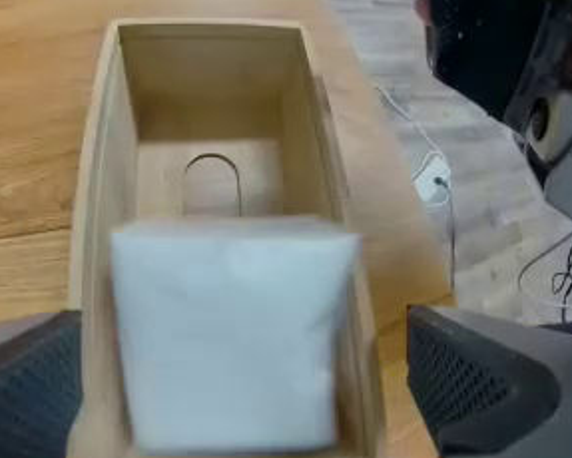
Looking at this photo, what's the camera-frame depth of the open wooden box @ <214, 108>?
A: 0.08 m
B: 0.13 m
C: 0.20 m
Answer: C: 0.20 m
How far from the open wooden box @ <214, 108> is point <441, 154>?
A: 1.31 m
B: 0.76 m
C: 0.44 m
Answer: A: 1.31 m
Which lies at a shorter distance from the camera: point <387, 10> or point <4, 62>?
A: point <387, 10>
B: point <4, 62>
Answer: B: point <4, 62>
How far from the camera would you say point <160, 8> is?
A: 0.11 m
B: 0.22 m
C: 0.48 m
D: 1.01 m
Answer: B: 0.22 m
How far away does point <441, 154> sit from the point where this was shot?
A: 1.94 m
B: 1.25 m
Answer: B: 1.25 m
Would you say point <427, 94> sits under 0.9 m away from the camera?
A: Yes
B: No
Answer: B: No
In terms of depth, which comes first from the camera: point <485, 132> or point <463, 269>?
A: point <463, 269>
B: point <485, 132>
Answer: A: point <463, 269>
